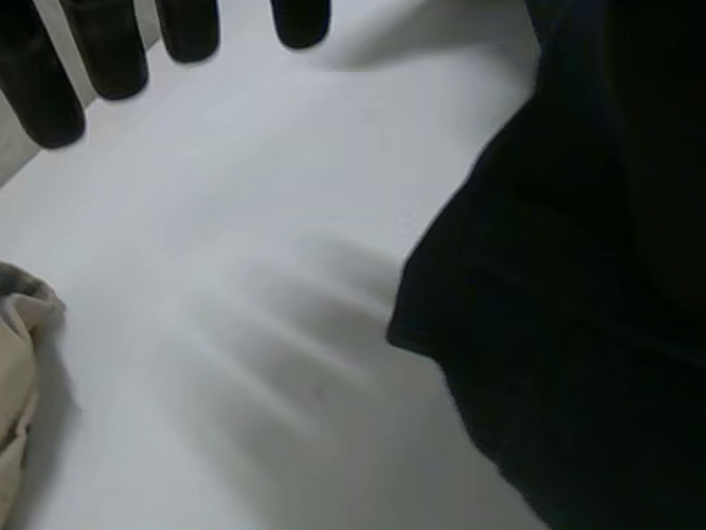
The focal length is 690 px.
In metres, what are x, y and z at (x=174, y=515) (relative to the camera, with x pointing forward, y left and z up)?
(0.215, 0.057, -0.080)

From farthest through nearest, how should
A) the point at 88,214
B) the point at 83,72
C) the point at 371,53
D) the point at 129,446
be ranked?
the point at 83,72 → the point at 88,214 → the point at 371,53 → the point at 129,446

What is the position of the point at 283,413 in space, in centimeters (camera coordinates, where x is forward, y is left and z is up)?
(22.3, 2.3, -4.8)

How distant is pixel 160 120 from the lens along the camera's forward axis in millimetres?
496

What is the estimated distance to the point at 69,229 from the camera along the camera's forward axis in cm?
44.4

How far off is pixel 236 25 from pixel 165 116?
0.383 feet

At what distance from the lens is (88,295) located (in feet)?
1.171

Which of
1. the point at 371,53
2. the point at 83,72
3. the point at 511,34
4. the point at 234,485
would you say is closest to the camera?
the point at 234,485

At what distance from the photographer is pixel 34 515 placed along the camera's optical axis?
250mm

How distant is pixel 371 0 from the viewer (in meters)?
0.432

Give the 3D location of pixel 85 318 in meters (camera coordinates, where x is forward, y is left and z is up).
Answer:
(0.341, 0.136, -0.027)

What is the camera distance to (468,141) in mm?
274

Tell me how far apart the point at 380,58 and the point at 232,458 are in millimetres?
232

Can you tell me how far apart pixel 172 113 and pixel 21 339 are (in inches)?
10.71

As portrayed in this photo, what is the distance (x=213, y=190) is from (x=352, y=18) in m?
0.148

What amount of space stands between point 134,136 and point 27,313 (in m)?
0.220

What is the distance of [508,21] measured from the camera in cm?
32.5

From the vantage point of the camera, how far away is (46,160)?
59.9cm

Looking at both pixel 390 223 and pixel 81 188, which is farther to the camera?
pixel 81 188

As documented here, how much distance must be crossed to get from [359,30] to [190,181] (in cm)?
13.3

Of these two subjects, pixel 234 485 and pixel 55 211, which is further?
pixel 55 211

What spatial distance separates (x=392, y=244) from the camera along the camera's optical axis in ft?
0.833

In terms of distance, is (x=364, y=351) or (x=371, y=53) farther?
(x=371, y=53)
